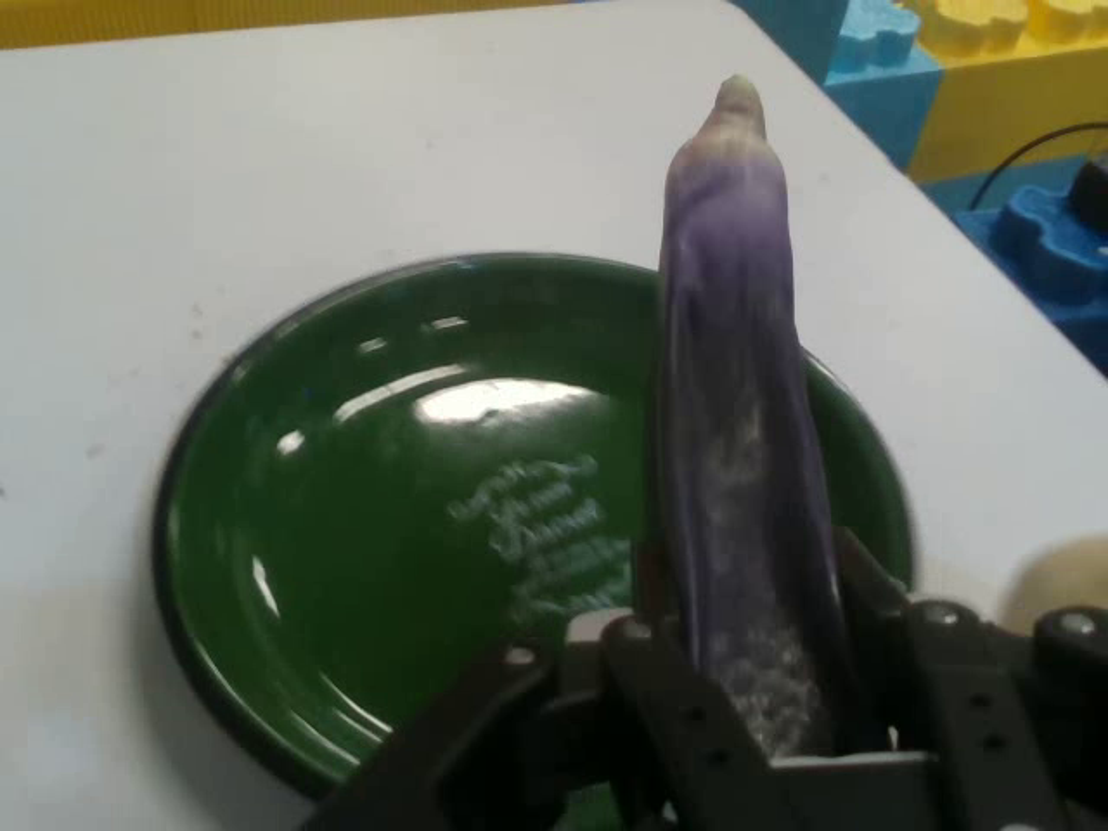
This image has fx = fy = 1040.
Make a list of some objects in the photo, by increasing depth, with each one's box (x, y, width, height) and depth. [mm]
1. beige round object: [999, 535, 109, 99]; 262 mm
2. green plate: [154, 254, 758, 541]; 353 mm
3. blue toy block: [956, 187, 152, 187]; 857 mm
4. blue toy block: [824, 0, 120, 168]; 1124 mm
5. yellow toy block: [909, 0, 199, 182]; 1187 mm

